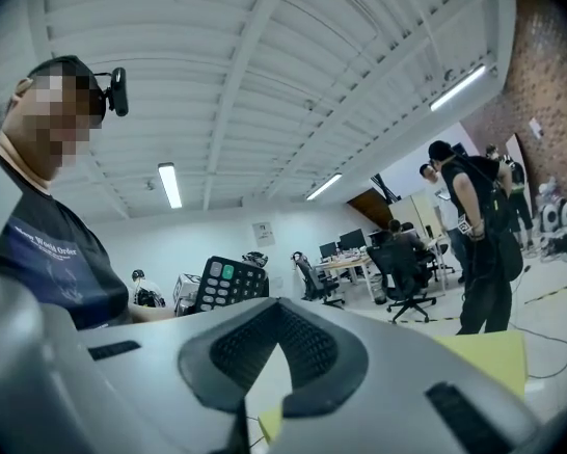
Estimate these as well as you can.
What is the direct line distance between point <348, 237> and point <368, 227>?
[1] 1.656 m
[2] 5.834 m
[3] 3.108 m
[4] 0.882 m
[3]
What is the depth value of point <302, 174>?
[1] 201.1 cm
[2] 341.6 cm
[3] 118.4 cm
[2]
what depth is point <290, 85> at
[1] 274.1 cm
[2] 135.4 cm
[2]
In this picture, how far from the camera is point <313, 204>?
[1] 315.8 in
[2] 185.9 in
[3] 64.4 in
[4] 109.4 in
[2]
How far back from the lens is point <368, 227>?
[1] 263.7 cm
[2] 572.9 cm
[2]
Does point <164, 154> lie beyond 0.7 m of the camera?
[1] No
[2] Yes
[2]
